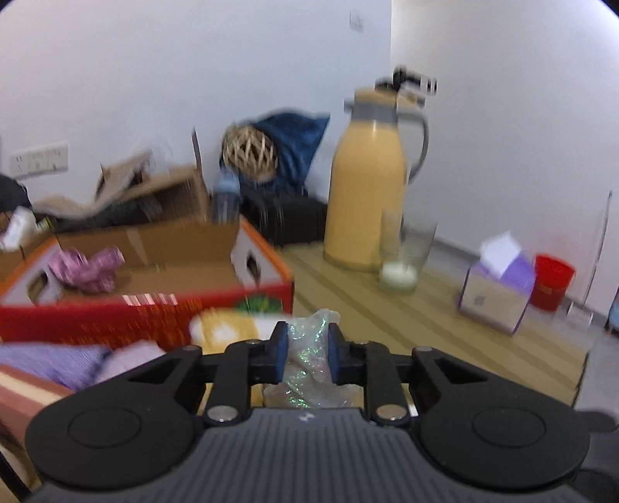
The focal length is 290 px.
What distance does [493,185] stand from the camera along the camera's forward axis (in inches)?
66.59

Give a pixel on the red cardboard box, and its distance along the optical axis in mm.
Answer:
(147, 309), 210 mm

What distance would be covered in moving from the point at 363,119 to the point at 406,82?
2.204 feet

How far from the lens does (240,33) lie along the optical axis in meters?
0.805

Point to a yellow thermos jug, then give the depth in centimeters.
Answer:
(367, 193), 44.6 centimeters

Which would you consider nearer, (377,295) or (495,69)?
(377,295)

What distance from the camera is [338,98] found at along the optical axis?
3.616 ft

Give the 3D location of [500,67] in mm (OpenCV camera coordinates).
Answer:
(1391, -1382, 1396)

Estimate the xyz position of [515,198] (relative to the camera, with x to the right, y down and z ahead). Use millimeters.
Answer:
(1415, -407, 1575)

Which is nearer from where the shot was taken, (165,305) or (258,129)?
(165,305)

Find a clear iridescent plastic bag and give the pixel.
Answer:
[307,371]

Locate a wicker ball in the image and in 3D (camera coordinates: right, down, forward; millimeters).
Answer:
(249, 154), at (-185, -324, 854)

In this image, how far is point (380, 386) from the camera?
73 mm

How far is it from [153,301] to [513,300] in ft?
1.318

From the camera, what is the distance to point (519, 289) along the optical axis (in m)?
0.293

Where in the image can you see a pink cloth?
(87, 267)

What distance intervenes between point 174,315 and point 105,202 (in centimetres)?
39.9

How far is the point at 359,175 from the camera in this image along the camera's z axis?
1.451 ft

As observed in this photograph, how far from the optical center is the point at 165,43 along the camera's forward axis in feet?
2.280

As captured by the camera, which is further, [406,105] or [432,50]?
[432,50]

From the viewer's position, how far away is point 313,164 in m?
1.154

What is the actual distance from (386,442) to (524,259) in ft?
1.445
